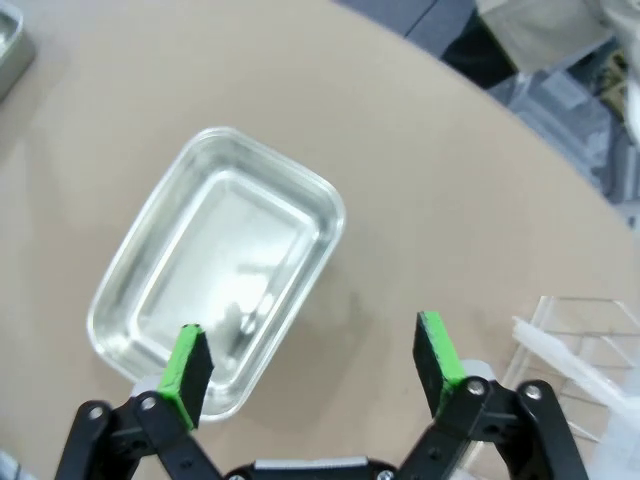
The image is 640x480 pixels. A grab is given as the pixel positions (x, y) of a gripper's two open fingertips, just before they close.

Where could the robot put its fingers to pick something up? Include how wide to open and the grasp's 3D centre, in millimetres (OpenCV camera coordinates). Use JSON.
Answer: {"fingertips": [[292, 272], [319, 301]], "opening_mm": 30, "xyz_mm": [-11, 29, 272]}

